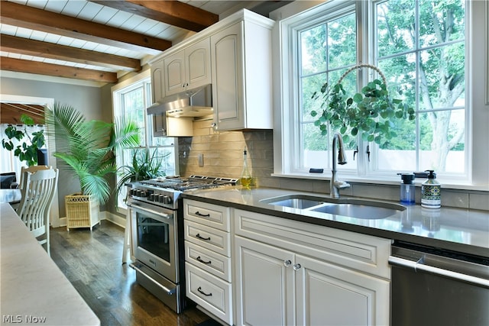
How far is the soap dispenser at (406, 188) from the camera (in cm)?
169.8
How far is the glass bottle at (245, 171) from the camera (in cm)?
257.6
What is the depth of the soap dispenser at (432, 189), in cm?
155.5
